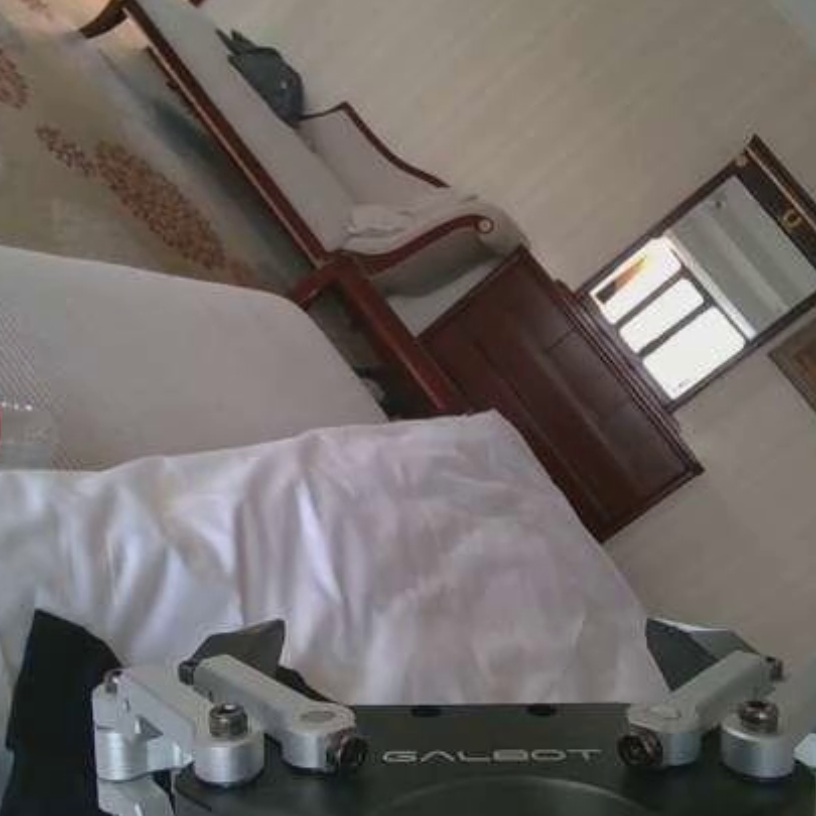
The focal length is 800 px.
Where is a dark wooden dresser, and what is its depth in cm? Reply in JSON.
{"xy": [526, 347], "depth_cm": 324.2}
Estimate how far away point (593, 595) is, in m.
1.41
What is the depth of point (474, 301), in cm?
327.8
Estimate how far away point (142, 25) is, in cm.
324.9
